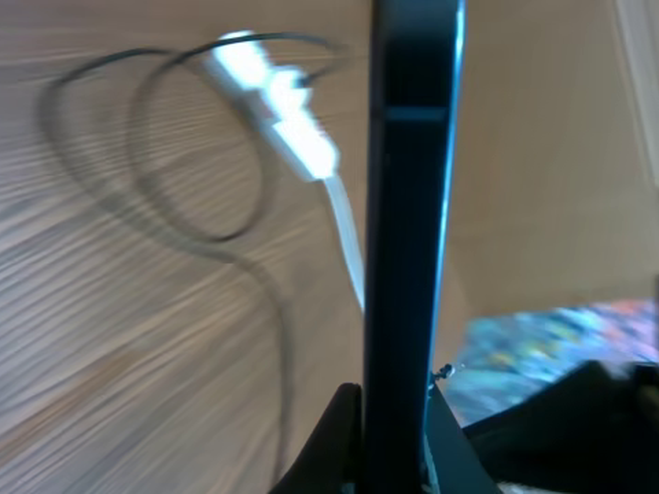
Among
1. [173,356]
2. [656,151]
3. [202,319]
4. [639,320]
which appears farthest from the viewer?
[639,320]

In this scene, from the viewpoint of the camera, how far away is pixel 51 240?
350 mm

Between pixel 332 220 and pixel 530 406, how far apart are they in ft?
1.628

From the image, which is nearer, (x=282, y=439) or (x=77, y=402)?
(x=77, y=402)

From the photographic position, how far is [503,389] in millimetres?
1132

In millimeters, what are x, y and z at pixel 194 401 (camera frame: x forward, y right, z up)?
(416, -121, -140)

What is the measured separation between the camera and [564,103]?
809 mm

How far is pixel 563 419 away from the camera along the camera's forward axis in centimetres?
17.4

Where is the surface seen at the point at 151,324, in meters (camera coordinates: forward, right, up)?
(0.400, -0.152, -0.067)

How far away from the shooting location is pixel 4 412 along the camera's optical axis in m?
0.306

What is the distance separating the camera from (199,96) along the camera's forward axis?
1.632 feet

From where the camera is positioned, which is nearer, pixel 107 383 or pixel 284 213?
pixel 107 383

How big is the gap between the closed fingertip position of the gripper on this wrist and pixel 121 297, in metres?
0.339

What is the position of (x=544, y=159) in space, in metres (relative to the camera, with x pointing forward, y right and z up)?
(0.863, 0.434, 0.176)

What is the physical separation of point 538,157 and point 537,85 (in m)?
0.138

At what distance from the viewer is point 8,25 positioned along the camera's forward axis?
358 mm

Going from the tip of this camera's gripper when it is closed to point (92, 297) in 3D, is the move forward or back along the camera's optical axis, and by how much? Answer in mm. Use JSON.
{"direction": "forward", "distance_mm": 270}

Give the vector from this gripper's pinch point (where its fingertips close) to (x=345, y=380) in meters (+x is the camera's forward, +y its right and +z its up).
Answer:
(0.507, 0.014, -0.147)

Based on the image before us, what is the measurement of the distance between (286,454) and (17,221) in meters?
0.337

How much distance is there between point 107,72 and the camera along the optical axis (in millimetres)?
415

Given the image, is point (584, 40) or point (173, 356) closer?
point (173, 356)

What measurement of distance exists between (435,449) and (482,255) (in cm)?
99.9

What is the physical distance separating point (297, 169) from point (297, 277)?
5.93 inches

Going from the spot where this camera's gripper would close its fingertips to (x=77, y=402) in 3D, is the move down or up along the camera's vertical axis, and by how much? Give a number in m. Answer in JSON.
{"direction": "down", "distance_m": 0.080}

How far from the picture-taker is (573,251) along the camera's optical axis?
2.971ft

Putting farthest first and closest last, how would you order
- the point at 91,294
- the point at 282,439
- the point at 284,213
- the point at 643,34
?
the point at 643,34, the point at 284,213, the point at 282,439, the point at 91,294

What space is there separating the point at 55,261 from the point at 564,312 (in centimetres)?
98.4
